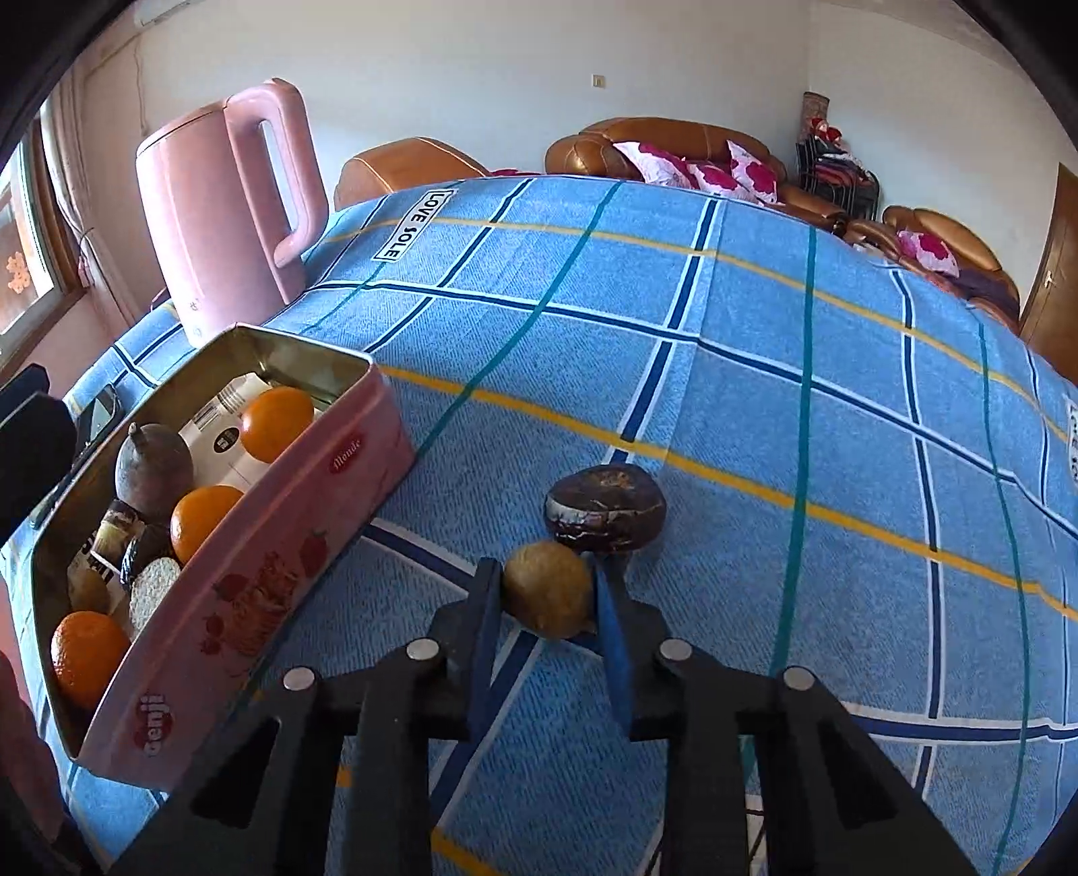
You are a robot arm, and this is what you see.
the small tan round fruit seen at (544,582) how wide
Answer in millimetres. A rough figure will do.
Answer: about 24 mm
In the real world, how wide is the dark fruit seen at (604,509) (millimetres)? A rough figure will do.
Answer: about 38 mm
